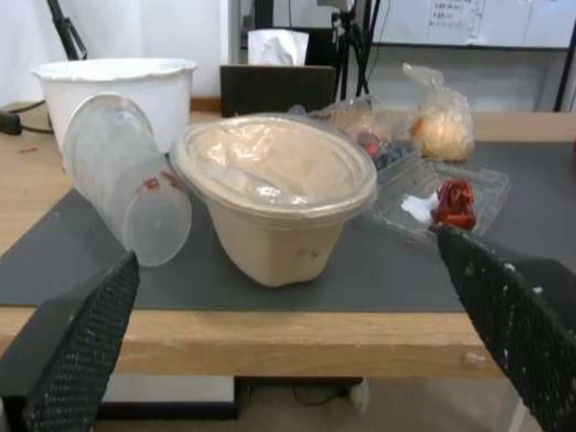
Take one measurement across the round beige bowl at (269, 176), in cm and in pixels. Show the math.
Physical size ≈ 13.4 cm
Edge pixels: (221, 243), (309, 124)
Apparent size = √((309 − 221)² + (243 − 124)²) = 148 px
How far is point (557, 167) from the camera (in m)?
0.51
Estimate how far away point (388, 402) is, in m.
1.22
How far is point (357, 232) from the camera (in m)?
0.36
